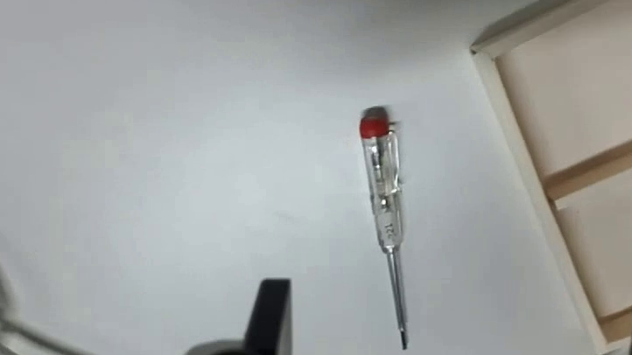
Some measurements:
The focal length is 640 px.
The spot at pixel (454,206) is 0.000 m above the work surface.
